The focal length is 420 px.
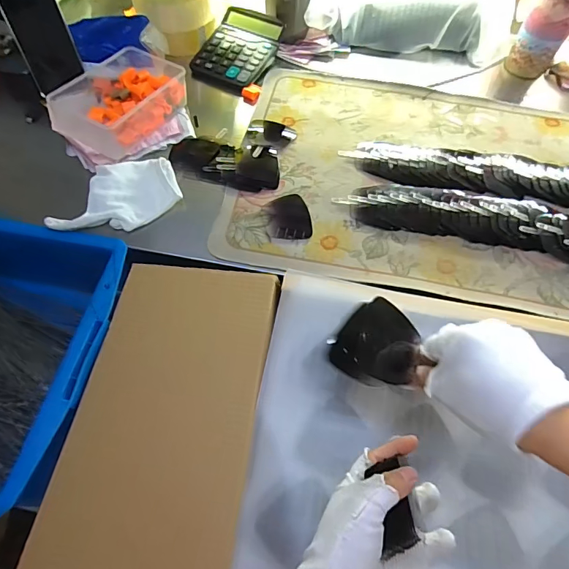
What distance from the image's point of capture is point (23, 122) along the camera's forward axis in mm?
645

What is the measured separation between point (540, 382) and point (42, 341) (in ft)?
1.913

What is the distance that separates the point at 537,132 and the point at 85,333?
706mm

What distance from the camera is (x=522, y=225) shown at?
53.7 cm

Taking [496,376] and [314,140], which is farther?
[314,140]

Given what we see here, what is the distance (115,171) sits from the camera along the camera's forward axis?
55.7cm

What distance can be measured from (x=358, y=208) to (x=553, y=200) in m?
0.271

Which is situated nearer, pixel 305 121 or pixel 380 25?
pixel 305 121

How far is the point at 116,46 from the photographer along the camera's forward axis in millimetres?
669

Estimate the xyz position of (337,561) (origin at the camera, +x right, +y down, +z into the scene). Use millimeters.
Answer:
(36, 188, 293)

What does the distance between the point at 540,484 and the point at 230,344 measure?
0.330 m

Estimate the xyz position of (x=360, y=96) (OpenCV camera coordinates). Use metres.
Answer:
(0.125, -0.311, 0.683)

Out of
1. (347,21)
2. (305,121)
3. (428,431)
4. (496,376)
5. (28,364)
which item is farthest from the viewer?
(347,21)

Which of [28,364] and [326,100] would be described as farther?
[326,100]

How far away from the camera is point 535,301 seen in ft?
1.649

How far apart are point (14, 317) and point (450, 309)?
58.1 cm

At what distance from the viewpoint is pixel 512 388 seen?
28.4cm

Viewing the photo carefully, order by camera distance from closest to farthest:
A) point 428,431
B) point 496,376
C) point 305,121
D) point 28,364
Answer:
point 496,376, point 428,431, point 28,364, point 305,121

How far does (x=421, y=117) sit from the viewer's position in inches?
25.93

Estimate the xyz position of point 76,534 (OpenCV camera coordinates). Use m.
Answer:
(-0.192, 0.230, 0.390)

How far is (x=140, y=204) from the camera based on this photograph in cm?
54.6

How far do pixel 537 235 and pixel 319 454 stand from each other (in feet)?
1.239

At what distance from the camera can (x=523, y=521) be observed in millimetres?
399
